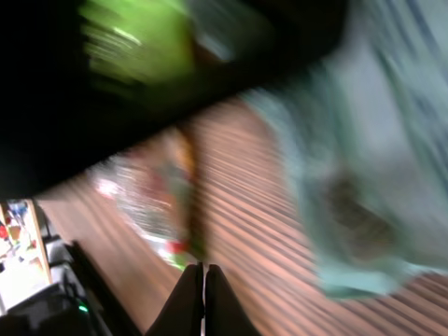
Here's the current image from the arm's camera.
Prompt: Is the pale teal plastic packet located at the right of the gripper, in this picture?
Response: yes

Prompt: Up or down from the gripper's aim in the wrist cam: how far to the pale teal plastic packet? Roughly is fine. Don't use digits.
Response: forty-seven millimetres up

Prompt: If the end effector travels 31 millimetres straight along where it's pointed, does it stop short of the pale teal plastic packet?
Response: no

